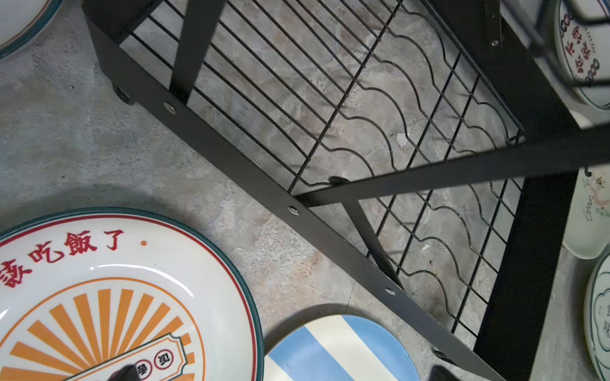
- Depth reading at point (273,356)?
- About 8.9 inches from the camera.
- How far is point (273,356) away from point (114,10)?
- Close to 9.4 inches.
- is point (107,340) further away than 10 inches from cam
Return a boolean.
- false
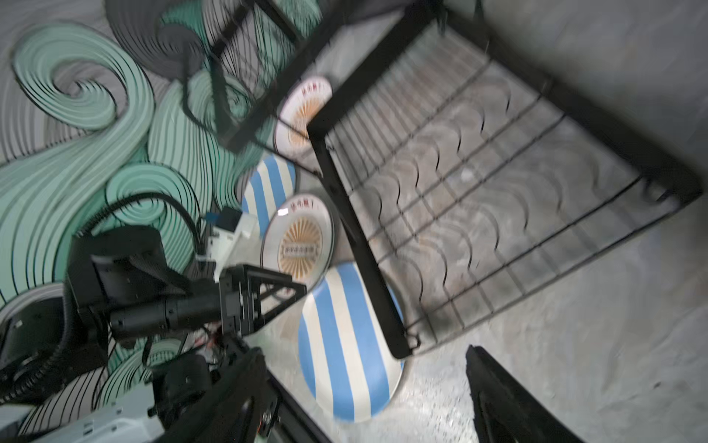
- Depth reading at point (377,88)?
- About 18.7 inches from the camera.
- How far is point (301,123) away from point (547,207)?
- Close to 20.5 inches.
- is point (301,123) further away than 10 inches from cam
Return a boolean.
- true
